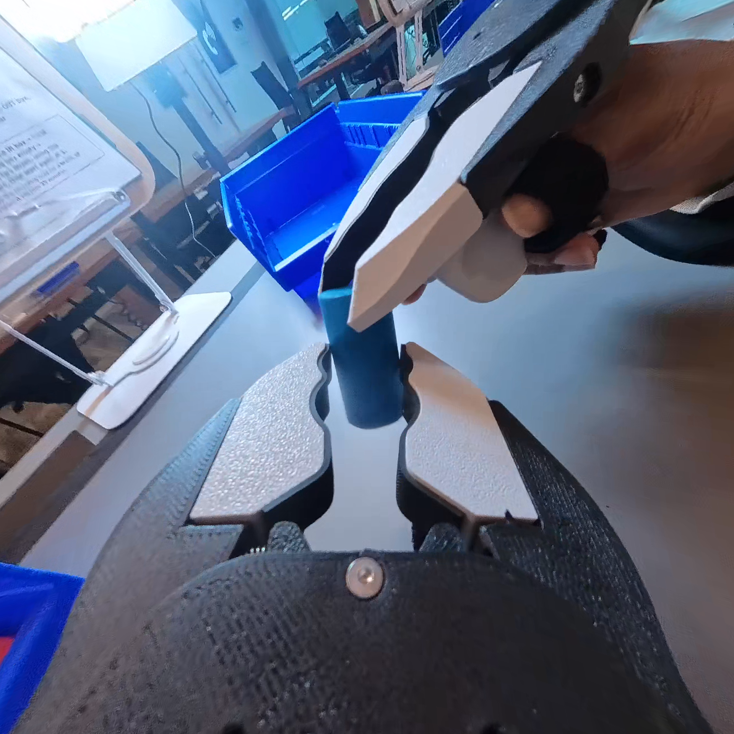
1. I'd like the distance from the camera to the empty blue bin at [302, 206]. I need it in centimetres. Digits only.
53.2
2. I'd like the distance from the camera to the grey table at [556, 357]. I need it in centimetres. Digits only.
18.1
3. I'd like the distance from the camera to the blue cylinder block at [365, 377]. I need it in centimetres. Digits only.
12.8
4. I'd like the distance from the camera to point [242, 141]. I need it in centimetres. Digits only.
175.0
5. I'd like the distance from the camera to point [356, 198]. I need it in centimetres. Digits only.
14.3
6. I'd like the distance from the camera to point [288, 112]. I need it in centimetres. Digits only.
332.5
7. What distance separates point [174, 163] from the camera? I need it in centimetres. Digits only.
404.7
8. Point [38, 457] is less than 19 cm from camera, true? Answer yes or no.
No
